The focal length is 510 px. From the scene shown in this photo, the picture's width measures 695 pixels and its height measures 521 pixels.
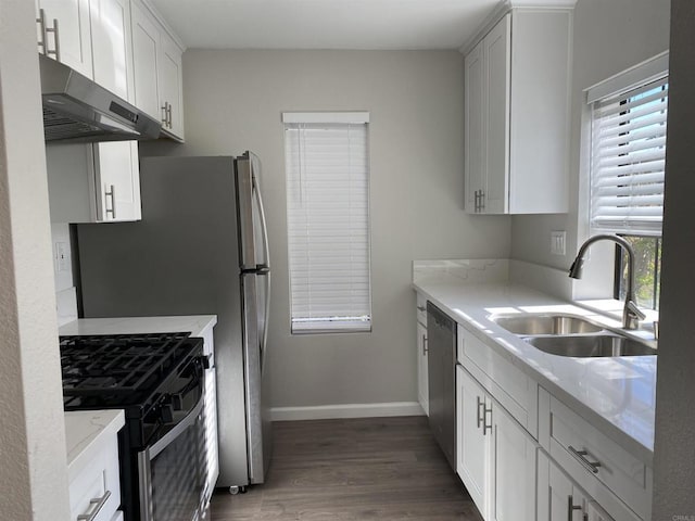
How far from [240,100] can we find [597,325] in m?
2.37

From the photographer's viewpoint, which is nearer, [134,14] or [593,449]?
[593,449]

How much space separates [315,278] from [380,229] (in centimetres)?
53

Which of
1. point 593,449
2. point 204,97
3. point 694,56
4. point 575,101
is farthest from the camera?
point 204,97

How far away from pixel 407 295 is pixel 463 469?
1263mm

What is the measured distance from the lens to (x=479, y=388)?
2.06 m

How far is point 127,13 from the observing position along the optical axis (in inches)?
87.3

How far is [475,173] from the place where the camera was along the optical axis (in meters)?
3.07

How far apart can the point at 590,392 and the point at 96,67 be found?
197 centimetres

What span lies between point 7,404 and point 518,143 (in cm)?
246

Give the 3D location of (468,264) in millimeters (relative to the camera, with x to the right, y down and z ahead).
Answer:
(800, 25, 3348)

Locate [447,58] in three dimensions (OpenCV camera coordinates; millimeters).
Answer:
(639, -1288, 3221)

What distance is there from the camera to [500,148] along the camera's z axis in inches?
105

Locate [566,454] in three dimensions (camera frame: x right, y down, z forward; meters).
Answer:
(0.58, 0.51, 1.34)

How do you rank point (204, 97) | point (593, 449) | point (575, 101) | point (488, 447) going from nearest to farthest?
1. point (593, 449)
2. point (488, 447)
3. point (575, 101)
4. point (204, 97)

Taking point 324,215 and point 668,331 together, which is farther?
point 324,215

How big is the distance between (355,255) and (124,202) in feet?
5.03

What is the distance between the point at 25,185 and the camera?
2.22ft

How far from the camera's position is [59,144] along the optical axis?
6.55 feet

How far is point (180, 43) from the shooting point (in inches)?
118

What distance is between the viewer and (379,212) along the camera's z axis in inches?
129

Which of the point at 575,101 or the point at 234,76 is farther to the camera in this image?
the point at 234,76

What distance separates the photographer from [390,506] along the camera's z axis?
93.7 inches
